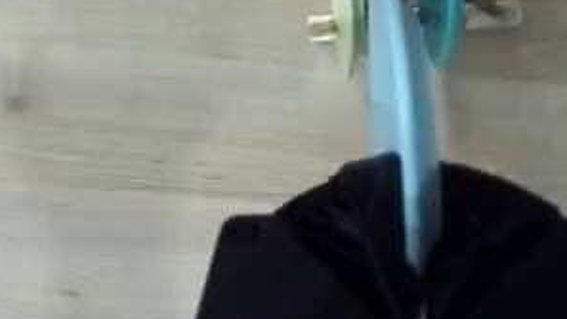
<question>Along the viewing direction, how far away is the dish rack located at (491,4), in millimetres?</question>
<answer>391 mm</answer>
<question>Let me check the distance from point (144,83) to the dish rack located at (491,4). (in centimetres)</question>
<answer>22.1 cm</answer>
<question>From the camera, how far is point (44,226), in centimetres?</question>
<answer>49.6 cm</answer>
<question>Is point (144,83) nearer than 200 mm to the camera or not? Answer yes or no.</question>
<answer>no</answer>
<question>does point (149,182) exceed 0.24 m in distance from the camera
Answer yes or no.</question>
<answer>yes</answer>
